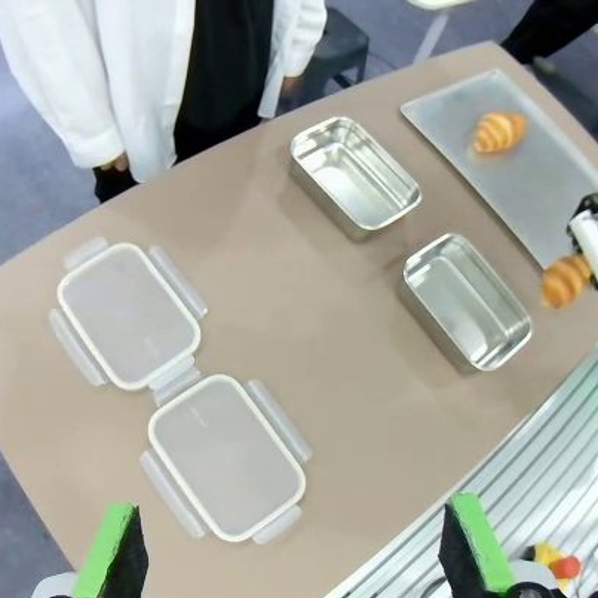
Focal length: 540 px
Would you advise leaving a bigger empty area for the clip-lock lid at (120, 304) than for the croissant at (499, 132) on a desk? yes
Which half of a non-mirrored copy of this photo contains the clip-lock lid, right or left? left
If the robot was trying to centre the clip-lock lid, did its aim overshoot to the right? yes
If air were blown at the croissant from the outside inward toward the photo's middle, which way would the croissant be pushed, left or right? left
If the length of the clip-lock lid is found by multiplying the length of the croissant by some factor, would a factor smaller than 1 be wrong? yes
